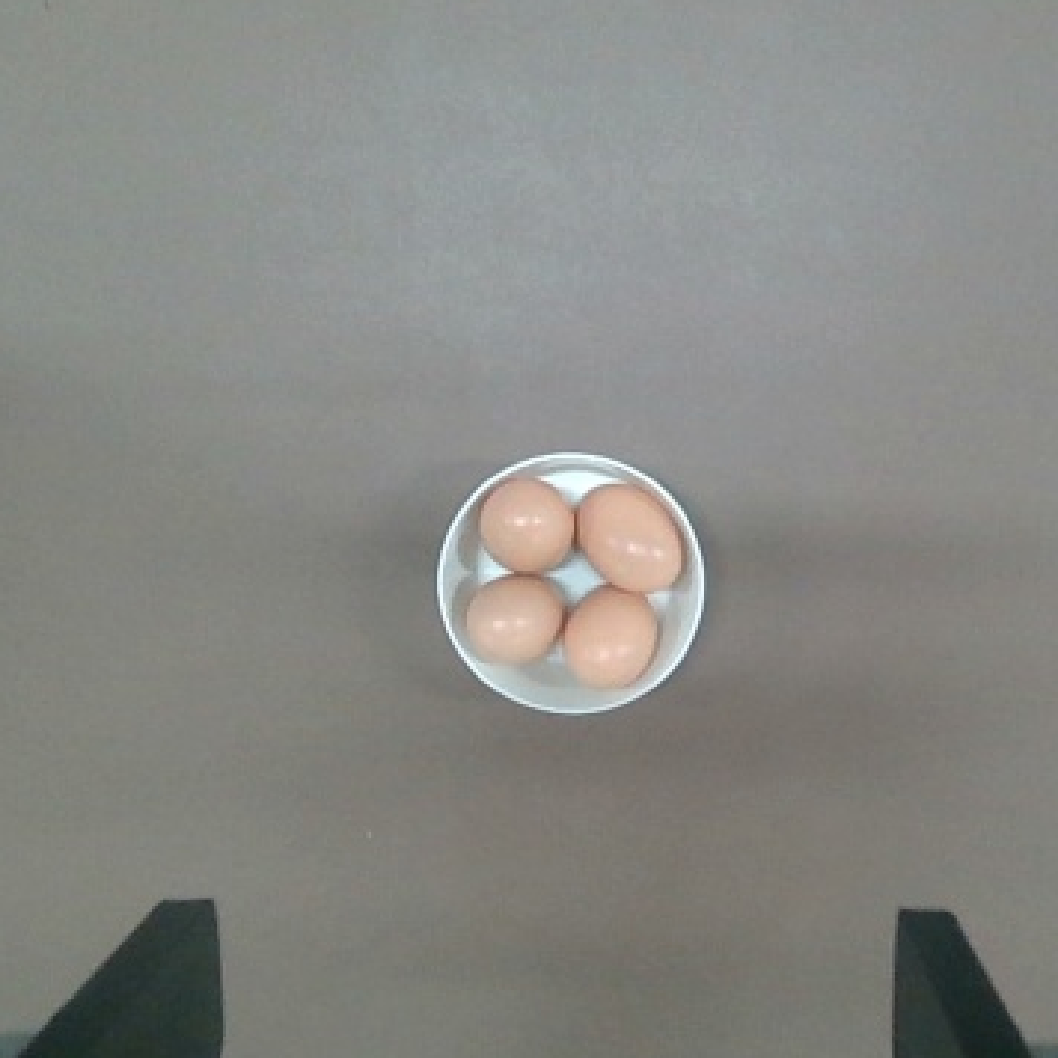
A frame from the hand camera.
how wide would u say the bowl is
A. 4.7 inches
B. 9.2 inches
A. 4.7 inches
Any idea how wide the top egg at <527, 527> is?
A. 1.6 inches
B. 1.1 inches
A. 1.6 inches
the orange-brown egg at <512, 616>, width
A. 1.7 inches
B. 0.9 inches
A. 1.7 inches
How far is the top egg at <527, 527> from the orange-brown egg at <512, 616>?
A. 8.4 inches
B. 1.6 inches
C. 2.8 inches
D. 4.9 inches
B. 1.6 inches
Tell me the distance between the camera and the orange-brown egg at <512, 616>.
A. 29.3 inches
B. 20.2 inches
B. 20.2 inches
